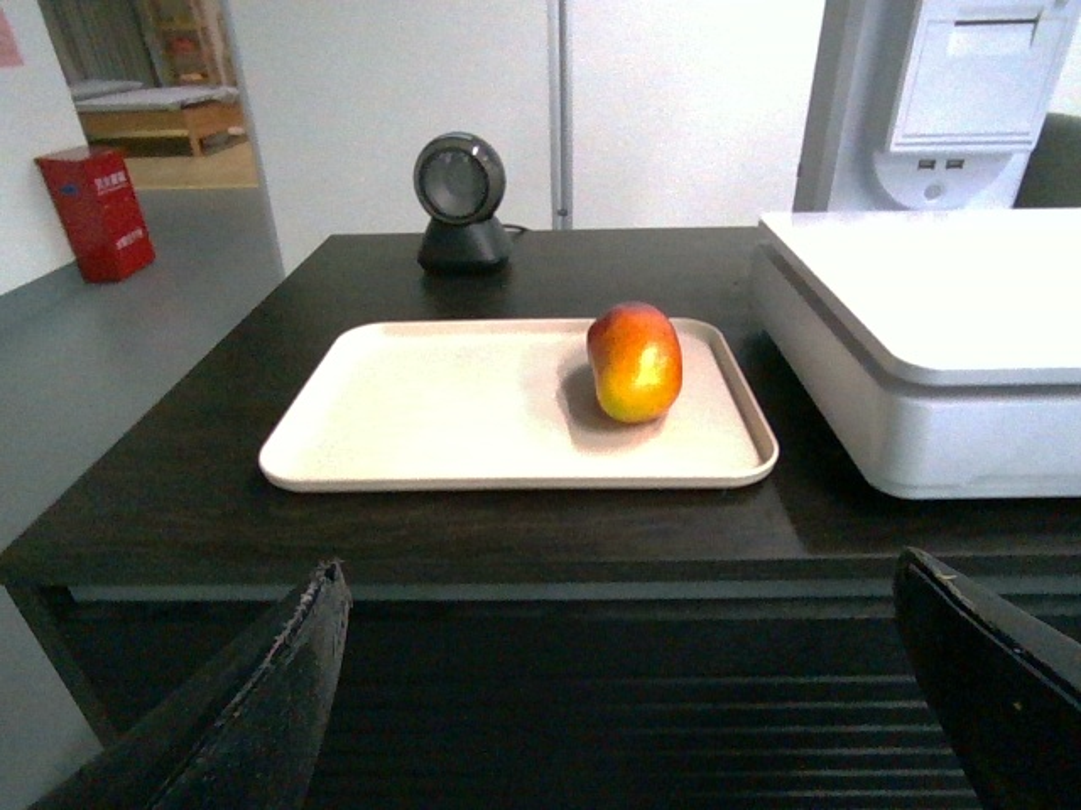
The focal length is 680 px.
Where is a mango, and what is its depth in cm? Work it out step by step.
Location: (632, 345)
Endpoints: (591, 370), (680, 352)
Size in pixels = √((680 - 591)² + (370 - 352)²) = 91 px
True size ≈ 5.7 cm
Distance = focal length · true size / size in pixels = 680 · 5.7 / 91 = 42.6 cm
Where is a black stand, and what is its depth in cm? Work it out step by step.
Location: (475, 248)
Endpoints: (420, 249), (508, 244)
Size in pixels = √((508 - 420)² + (249 - 244)²) = 88 px
True size ≈ 9.1 cm
Distance = focal length · true size / size in pixels = 680 · 9.1 / 88 = 70.3 cm
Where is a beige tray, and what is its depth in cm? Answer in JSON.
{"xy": [429, 404], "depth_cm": 46.4}
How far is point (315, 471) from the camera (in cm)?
39.7
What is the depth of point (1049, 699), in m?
0.071
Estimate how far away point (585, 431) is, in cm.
42.8
